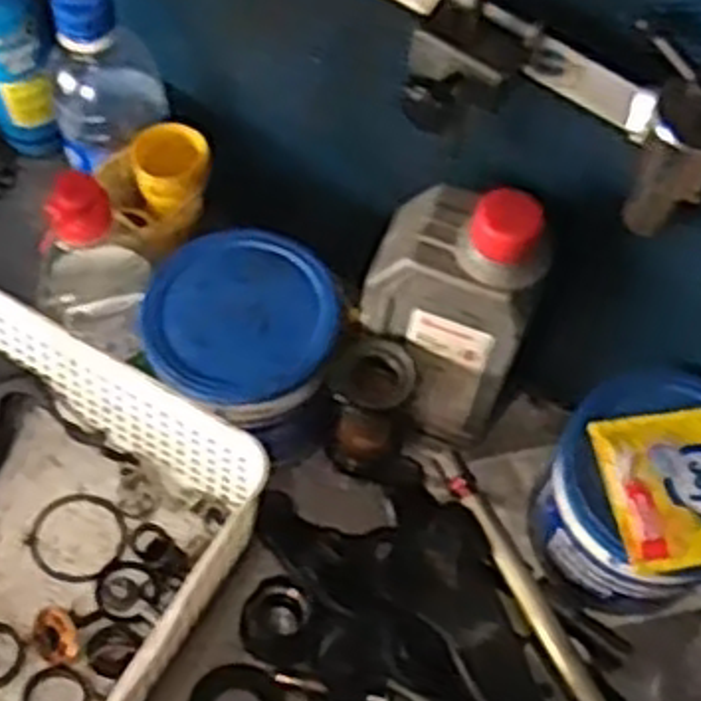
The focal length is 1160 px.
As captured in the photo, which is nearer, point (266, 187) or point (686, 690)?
point (686, 690)

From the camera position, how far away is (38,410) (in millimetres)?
659

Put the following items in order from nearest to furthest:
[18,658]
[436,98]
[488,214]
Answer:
1. [436,98]
2. [488,214]
3. [18,658]

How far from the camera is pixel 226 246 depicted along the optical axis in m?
0.624

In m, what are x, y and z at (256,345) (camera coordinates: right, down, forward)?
(-0.049, -0.002, 0.603)

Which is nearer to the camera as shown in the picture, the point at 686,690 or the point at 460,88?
the point at 460,88

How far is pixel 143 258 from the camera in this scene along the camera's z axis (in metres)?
0.618

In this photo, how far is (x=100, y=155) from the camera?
66.6 centimetres

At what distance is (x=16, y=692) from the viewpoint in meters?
0.575

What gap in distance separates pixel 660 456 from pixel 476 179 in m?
0.161

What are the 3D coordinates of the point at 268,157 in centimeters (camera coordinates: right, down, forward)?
(-4.7, -10.7, 66.4)

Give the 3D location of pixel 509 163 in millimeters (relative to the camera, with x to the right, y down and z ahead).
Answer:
(74, -86, 560)

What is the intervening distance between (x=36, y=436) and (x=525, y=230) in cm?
30.4

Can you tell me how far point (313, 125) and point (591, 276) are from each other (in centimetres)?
16.3

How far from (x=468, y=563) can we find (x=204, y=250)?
0.218 m

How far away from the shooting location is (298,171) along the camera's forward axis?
0.648 meters

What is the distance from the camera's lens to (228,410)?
59.4cm

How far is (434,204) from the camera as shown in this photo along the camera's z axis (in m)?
0.565

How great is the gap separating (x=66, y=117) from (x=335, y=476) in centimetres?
26.0

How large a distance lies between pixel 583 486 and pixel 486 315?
101 millimetres

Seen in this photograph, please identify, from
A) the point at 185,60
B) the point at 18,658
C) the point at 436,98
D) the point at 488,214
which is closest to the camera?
the point at 436,98

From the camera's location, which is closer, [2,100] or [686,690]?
[686,690]

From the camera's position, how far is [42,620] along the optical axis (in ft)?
1.938
